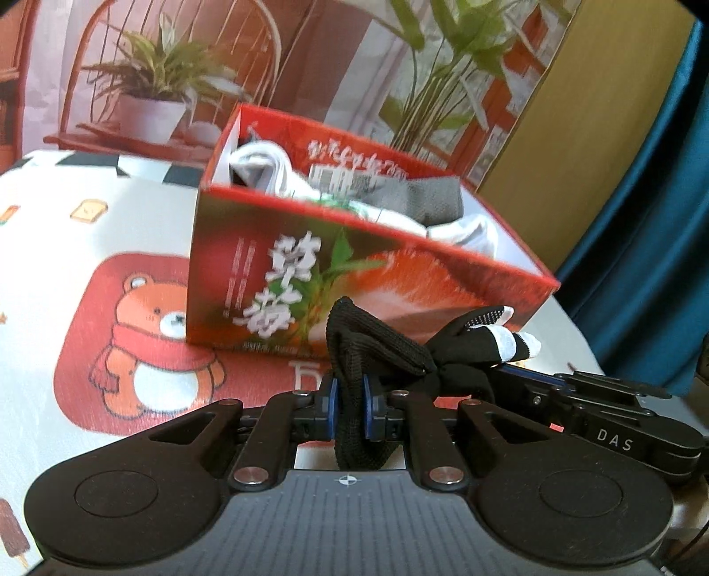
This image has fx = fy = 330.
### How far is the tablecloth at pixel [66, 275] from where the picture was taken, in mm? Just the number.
211

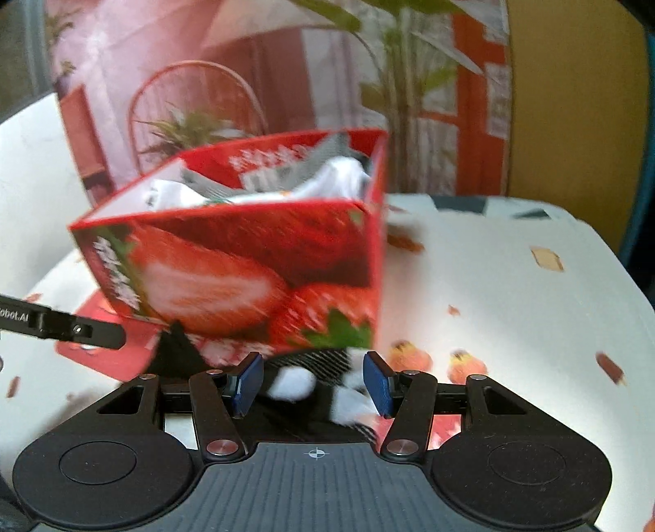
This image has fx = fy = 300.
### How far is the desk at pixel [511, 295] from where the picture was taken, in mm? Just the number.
261

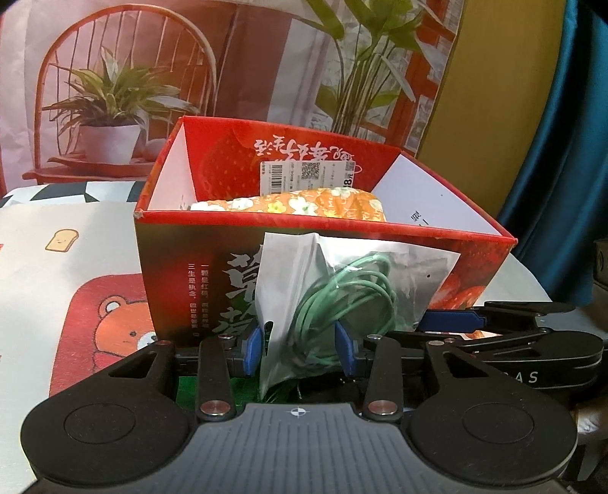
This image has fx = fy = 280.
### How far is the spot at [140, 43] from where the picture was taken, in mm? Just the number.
351

